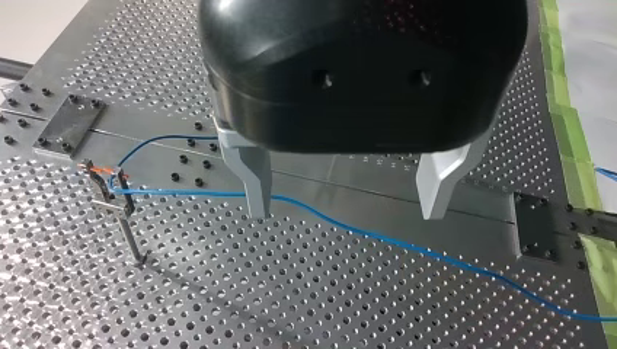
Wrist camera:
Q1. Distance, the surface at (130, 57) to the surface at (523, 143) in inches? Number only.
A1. 24.1

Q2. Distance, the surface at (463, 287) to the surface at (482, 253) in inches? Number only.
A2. 2.3

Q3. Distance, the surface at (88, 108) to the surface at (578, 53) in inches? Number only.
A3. 34.0

